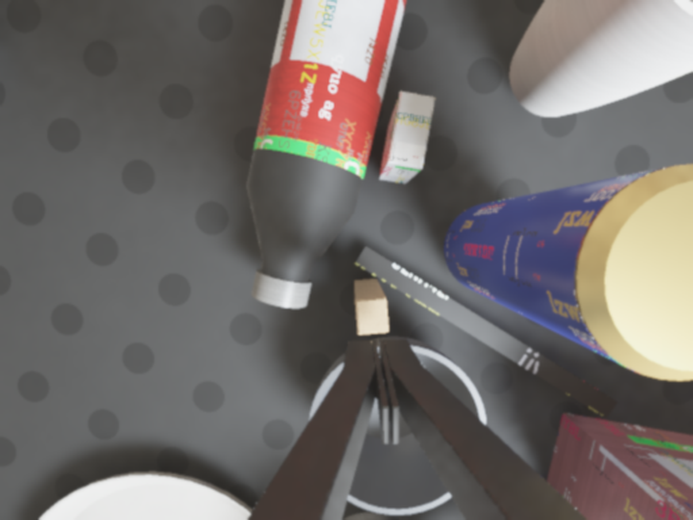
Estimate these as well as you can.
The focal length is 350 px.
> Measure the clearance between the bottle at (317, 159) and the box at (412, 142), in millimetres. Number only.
7
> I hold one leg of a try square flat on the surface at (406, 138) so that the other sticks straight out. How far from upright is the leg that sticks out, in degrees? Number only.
0
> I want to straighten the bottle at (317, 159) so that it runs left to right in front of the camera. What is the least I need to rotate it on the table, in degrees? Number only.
76
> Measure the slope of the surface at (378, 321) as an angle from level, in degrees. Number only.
1
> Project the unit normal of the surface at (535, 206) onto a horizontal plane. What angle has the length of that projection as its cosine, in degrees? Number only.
0
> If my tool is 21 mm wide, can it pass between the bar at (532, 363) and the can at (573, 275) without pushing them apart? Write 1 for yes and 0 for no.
0
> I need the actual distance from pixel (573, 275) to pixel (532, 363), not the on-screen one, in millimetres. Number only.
148
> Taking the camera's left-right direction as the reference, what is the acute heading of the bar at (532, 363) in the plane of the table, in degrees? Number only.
32
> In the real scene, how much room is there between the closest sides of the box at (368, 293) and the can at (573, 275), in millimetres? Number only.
43
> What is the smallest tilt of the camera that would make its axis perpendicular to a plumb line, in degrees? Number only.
85
